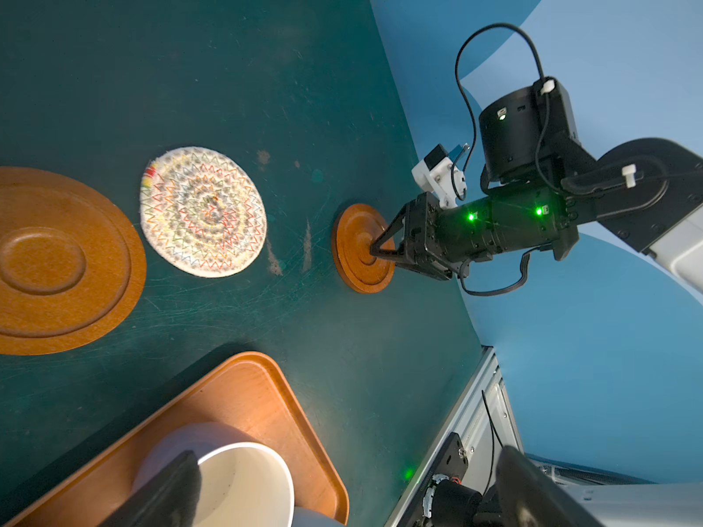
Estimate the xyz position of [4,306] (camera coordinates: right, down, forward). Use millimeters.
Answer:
(-204, 23, 170)

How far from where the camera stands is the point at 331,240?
35.4 centimetres

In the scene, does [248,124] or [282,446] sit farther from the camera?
[248,124]

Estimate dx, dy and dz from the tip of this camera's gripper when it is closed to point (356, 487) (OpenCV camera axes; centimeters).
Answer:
(0.7, 18.6, 23.7)

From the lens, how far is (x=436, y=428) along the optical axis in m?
0.445

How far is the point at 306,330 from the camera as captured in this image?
312 mm

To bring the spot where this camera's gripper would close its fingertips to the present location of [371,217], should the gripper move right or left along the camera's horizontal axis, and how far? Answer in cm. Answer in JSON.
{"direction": "right", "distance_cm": 2.7}

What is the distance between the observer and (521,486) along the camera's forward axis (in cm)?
7.4

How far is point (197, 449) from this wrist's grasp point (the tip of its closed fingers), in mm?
132

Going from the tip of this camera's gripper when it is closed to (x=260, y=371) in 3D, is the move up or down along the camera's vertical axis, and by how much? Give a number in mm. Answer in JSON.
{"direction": "down", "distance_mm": 37}

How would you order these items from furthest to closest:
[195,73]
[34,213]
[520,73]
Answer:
[520,73]
[195,73]
[34,213]

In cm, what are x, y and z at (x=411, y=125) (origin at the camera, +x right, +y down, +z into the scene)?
(9.8, -21.0, 50.8)

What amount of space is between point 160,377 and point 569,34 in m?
0.554

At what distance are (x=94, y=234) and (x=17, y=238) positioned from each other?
0.036 metres

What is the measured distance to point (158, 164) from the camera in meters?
0.238

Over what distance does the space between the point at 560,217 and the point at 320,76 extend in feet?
0.994

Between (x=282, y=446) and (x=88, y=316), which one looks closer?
(x=88, y=316)

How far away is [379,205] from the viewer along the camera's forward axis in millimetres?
421

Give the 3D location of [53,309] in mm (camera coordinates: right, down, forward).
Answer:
(-189, 27, 183)

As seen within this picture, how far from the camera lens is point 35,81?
0.663 feet

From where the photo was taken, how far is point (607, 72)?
0.373 m

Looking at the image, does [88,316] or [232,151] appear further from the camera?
[232,151]

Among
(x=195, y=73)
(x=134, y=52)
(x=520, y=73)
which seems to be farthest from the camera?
(x=520, y=73)

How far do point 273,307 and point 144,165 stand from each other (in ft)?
0.495

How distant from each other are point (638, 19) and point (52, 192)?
564 millimetres

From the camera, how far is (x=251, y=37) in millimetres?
319

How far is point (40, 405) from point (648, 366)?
2.358 feet
